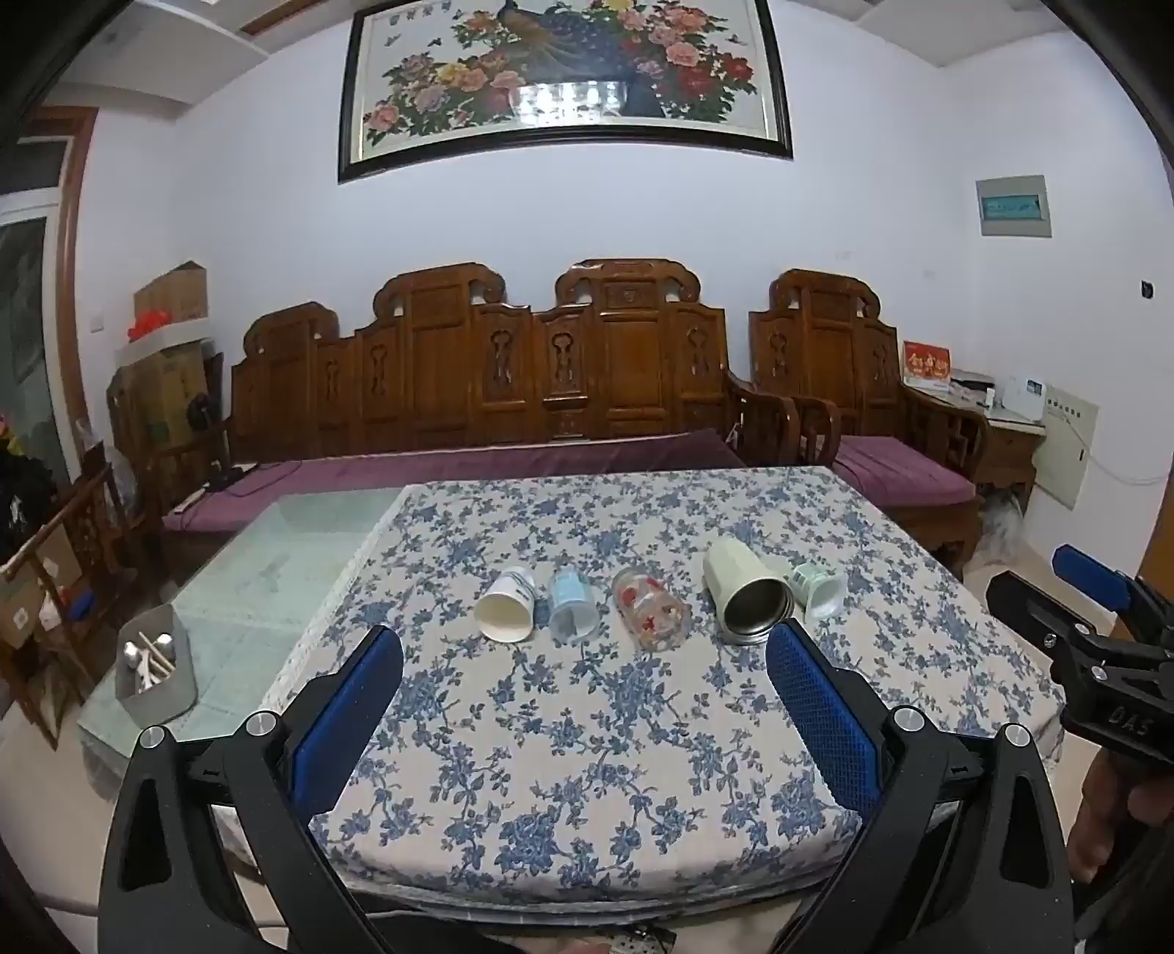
### Report the depth value at the white paper cup near (503, 614). I need it in centimeters.
The photo places the white paper cup near (503, 614) at a depth of 51cm.

### Along whichever side is longest, how long is the white paper cup near (503, 614)? I need it in centimeters.
The estimate for the length of the white paper cup near (503, 614) is 10cm.

